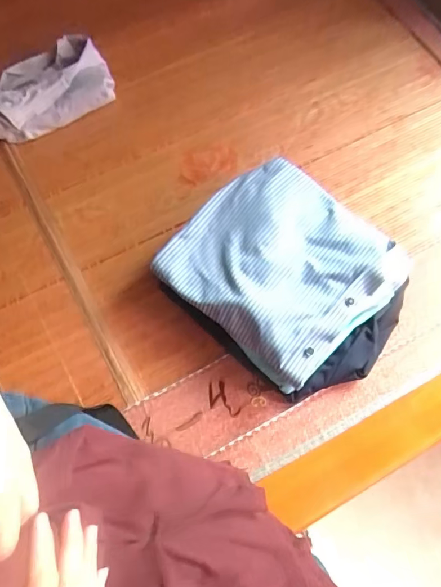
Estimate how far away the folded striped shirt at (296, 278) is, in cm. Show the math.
Endpoints: (200, 208), (374, 365)
Real size ~ 29.0 cm
Size in the image = sqrt((374 - 200)**2 + (365 - 208)**2) = 234 px
Focal length ~ 420 px
Distance = focal length * real size / size in the image = 420 * 29.0 / 234 = 52.1 cm
